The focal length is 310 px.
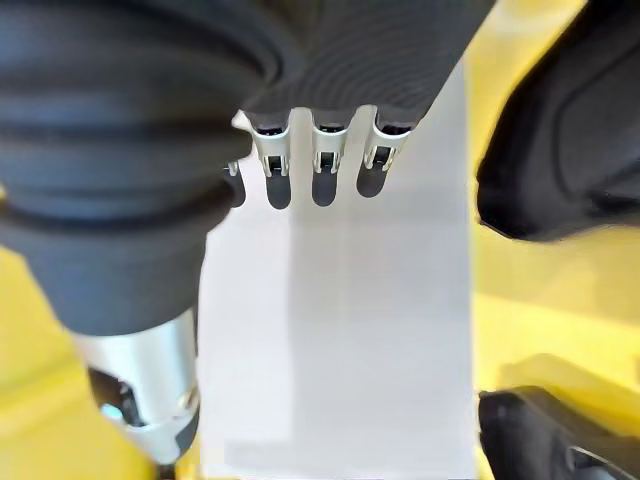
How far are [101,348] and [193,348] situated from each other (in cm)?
2.1

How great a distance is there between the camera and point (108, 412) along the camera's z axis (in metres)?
0.078

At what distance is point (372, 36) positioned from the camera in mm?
63

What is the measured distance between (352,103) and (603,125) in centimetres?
12.5

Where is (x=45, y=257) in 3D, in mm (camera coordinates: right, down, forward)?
(-44, 0, 53)

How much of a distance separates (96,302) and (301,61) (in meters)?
0.063

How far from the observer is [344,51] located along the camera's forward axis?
2.58 inches

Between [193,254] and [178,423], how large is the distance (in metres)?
0.052

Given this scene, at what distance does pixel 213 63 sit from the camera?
4.8 centimetres

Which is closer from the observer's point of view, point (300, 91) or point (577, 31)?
point (300, 91)

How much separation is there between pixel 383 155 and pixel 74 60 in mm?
124

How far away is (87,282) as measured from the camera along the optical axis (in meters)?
0.058

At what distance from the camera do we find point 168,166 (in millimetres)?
50

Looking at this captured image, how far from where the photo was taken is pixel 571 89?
5.67 inches

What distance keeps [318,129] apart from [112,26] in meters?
0.114

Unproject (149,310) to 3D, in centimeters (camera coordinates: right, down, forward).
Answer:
(-3.2, 1.2, 6.5)

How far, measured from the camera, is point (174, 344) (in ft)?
0.242

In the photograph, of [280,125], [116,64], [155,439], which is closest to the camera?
[116,64]

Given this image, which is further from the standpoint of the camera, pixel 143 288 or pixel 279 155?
pixel 279 155

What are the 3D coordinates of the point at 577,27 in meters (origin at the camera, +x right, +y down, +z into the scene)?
(0.123, -0.103, 0.139)

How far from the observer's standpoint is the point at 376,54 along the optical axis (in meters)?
0.068

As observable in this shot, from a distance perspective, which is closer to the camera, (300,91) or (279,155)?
(300,91)

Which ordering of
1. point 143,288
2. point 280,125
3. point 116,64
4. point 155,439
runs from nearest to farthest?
point 116,64, point 143,288, point 155,439, point 280,125
